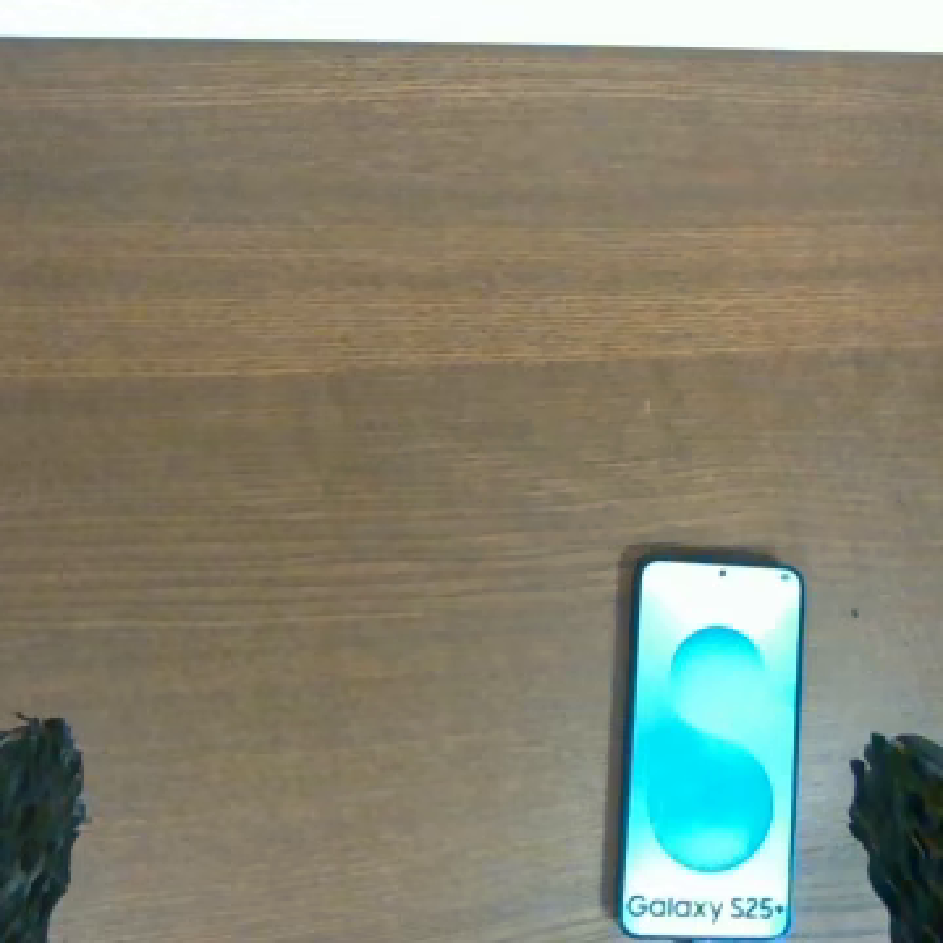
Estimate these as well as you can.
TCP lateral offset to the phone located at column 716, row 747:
Right: 0.100 m.
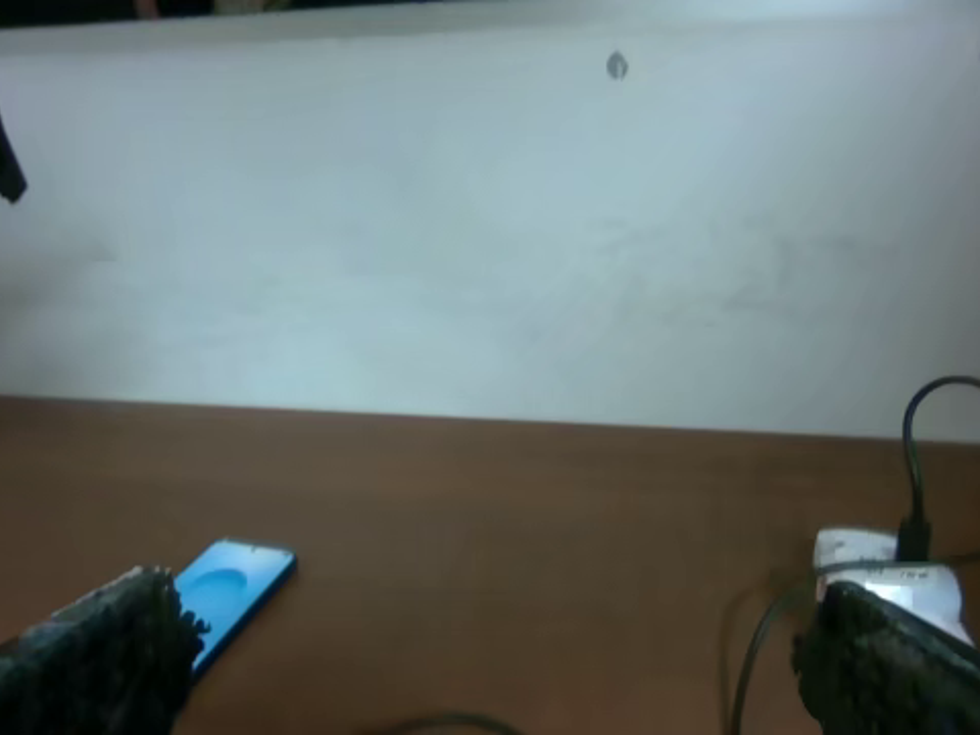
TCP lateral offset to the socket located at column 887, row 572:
Right: 0.219 m.
